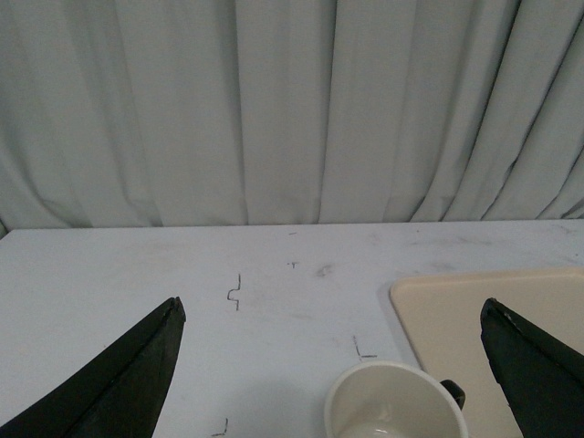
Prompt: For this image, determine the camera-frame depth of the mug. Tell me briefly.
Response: About 30.1 cm from the camera.

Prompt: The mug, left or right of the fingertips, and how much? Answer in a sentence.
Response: I'd say 7.1 cm to the right.

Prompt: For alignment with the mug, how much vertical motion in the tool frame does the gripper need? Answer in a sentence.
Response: Go 20.7 cm down.

